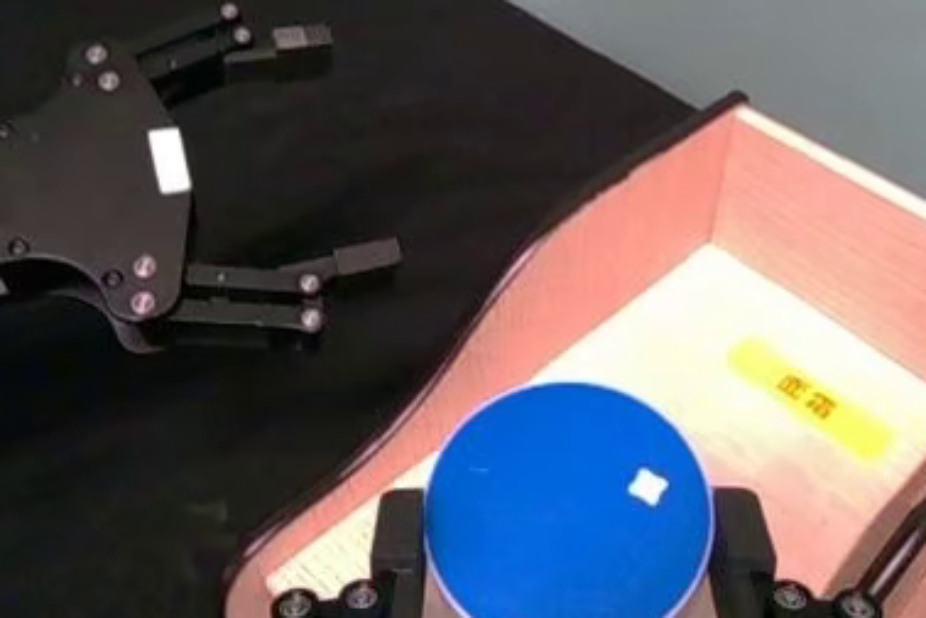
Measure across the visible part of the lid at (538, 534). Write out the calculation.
Real size ≈ 4.6 cm
Edges: (441, 583), (695, 456)
Size in pixels = √((695 - 441)² + (583 - 456)²) = 284 px
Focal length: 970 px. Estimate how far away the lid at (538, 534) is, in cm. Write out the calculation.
Distance = focal length · real size / size in pixels = 970 · 4.6 / 284 = 15.7 cm
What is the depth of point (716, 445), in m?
0.261
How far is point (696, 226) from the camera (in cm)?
30.6
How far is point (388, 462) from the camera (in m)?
0.245
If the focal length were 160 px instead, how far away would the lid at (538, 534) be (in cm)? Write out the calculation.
Distance = focal length · real size / size in pixels = 160 · 4.6 / 284 = 2.6 cm
